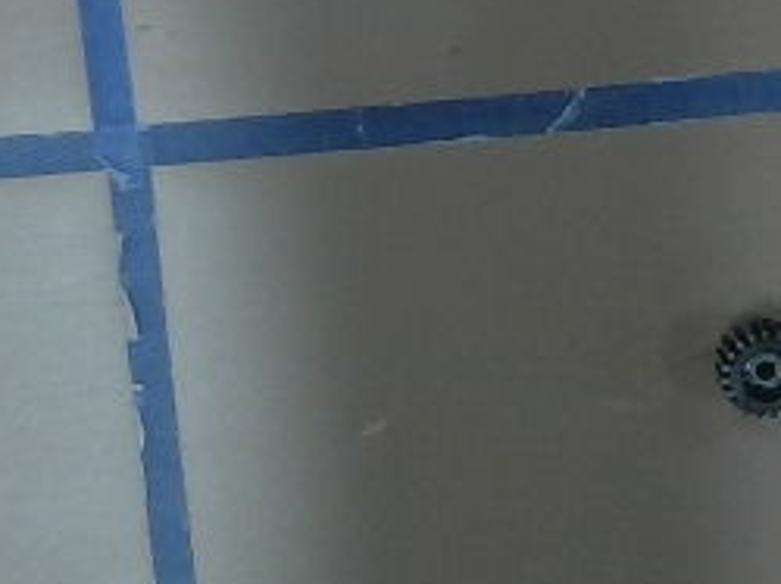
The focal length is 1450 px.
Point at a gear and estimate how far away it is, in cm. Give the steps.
Position in the image: (760, 357)
Edges: (765, 320), (765, 416)
Apparent size = 416 - 320 = 96 px
True size ≈ 2.3 cm
Distance from the camera = focal length * true size / apparent size = 1450 * 2.3 / 96 = 34.7 cm
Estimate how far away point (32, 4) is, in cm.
32.9
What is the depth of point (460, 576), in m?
0.357
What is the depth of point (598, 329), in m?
0.343
